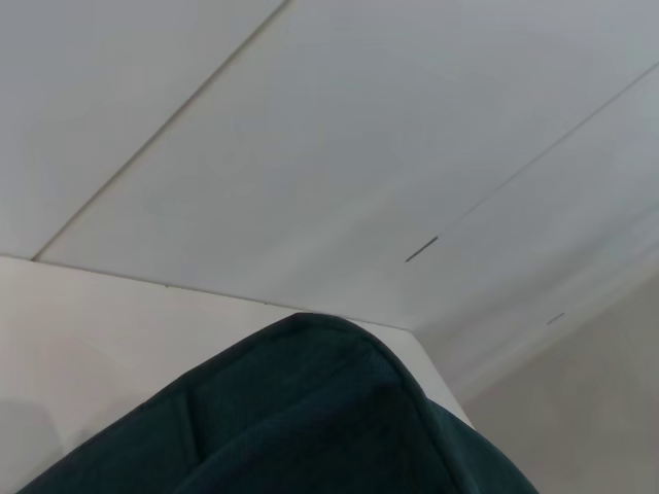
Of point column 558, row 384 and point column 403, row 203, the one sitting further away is point column 558, row 384.
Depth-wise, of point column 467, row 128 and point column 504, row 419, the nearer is point column 467, row 128.
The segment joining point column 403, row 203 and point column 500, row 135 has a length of 0.10 meters.
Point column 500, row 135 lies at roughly 0.54 meters from the camera.
